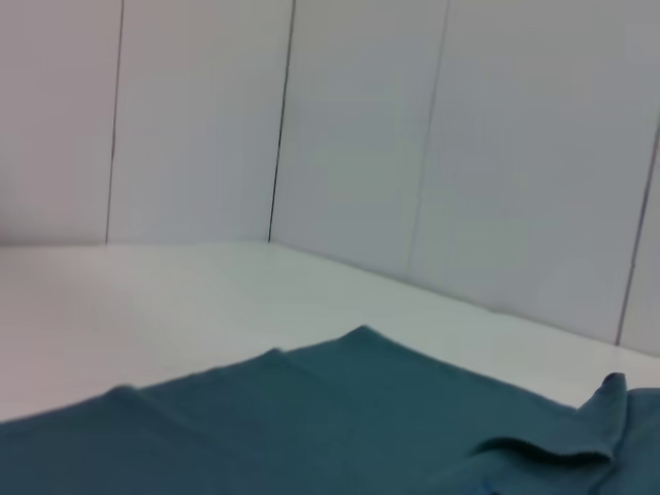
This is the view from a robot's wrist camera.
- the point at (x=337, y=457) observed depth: 0.468 metres
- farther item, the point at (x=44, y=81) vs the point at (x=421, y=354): the point at (x=44, y=81)
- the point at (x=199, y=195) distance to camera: 1.312 metres
